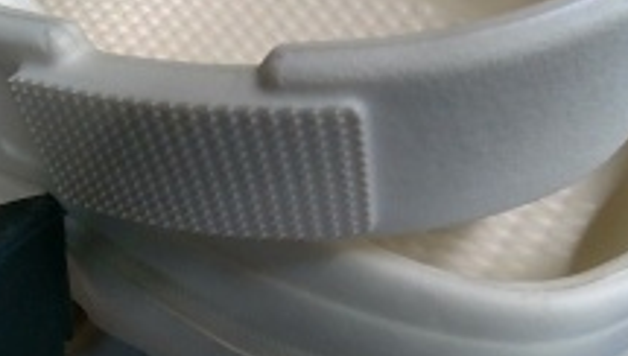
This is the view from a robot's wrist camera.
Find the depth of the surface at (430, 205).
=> approx. 6.6cm
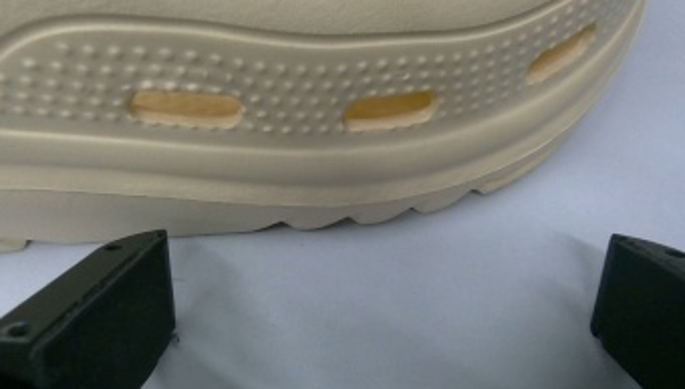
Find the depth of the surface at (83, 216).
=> approx. 11.5cm
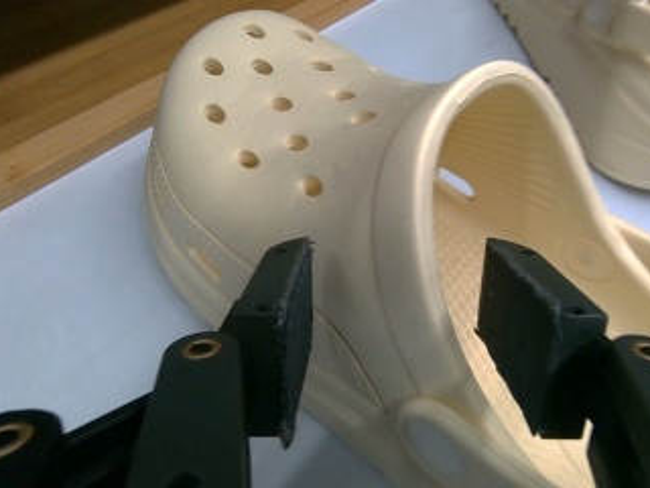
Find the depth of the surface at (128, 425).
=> approx. 6.4cm
